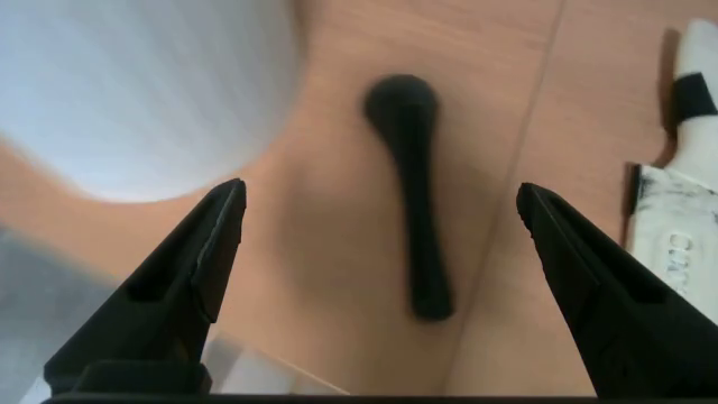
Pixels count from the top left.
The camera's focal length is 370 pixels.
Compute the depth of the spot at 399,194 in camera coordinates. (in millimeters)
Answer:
Close to 216 mm.
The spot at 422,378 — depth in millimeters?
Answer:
177 mm or so.
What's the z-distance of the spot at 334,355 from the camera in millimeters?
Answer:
180 mm.
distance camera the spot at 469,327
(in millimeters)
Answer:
Approximately 187 mm.
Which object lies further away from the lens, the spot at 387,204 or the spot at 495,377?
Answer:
The spot at 387,204, it's more distant.
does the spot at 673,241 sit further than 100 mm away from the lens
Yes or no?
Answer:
Yes.
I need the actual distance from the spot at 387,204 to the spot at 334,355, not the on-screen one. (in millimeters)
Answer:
approx 85 mm
